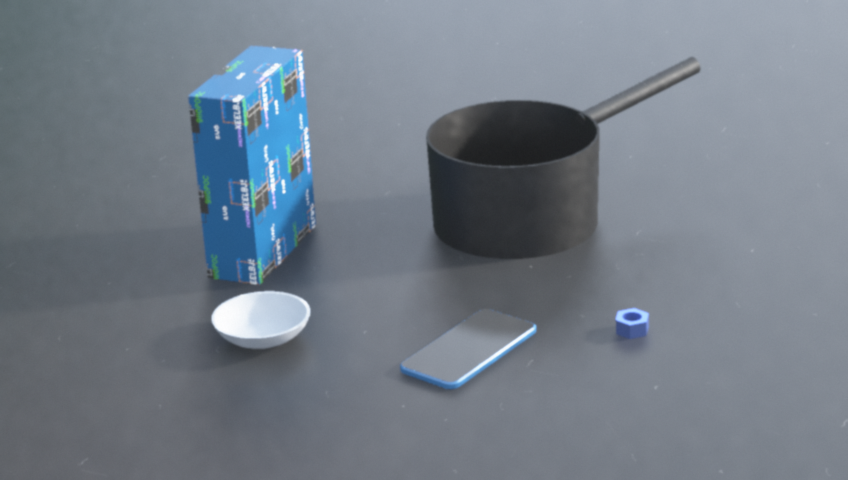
Going by depth from the camera, is the phone @ (x=467, y=348) the nearer one relative to pixel (x=566, y=111)? Answer yes or no.
Yes.

Going by depth from the camera, is pixel (x=185, y=164) the nearer one relative to the pot @ (x=527, y=193)? Answer yes or no.
No.

I want to know how far the bowl @ (x=261, y=319) is from the camera. No need to be exact. Say it as you would aloud.
Two hundred seven centimetres.

What's the distance between the nut @ (x=632, y=323) and the pot @ (x=527, y=193)? No need to be exact. Say it as you would aloud.
Twenty-three centimetres.

What is the distance between the phone @ (x=467, y=348) and the bowl @ (x=261, y=319), measured point to point? No need to be exact. Say it as you would aloud.
Twenty-four centimetres.

Depth reading at the nut @ (x=632, y=323)? No need to be exact. Say it as you would aloud.
Two hundred centimetres.

How far does pixel (x=535, y=216) lie from the point of view of this shot? No need to be exact. Say it as you would aloud.
Two hundred sixteen centimetres.

Distance from camera to pixel (x=192, y=219): does it exceed 340 centimetres? Answer yes or no.
No.

